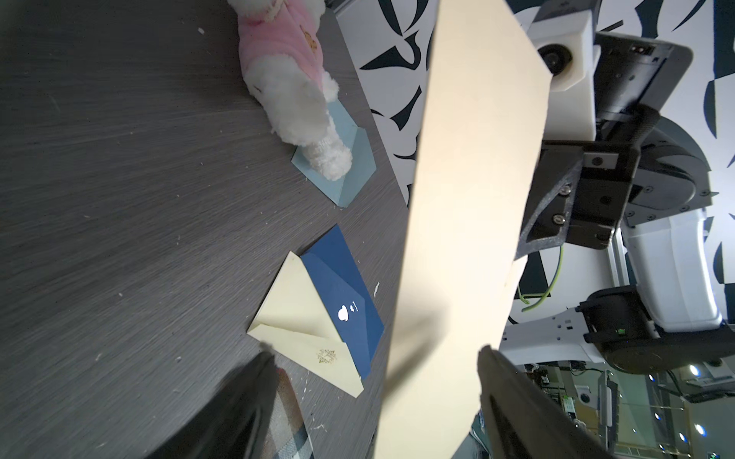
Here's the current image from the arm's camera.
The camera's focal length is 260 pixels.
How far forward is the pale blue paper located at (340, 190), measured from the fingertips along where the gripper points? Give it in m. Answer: Still 0.392 m.
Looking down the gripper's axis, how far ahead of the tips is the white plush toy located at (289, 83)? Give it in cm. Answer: It's 23.2 cm.
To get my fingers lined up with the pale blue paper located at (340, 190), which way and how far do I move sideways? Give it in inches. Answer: 2.4 in left, more or less.
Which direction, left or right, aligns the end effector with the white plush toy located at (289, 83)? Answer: From what I can see, left.
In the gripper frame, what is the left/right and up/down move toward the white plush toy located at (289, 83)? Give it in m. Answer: The gripper should go 0.087 m left and 0.087 m up.
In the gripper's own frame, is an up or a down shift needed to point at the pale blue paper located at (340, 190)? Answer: In the tool frame, the vertical direction toward the pale blue paper located at (340, 190) is down.
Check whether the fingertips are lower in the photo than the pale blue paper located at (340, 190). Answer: Yes.
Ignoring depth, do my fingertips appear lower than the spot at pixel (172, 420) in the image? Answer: No.
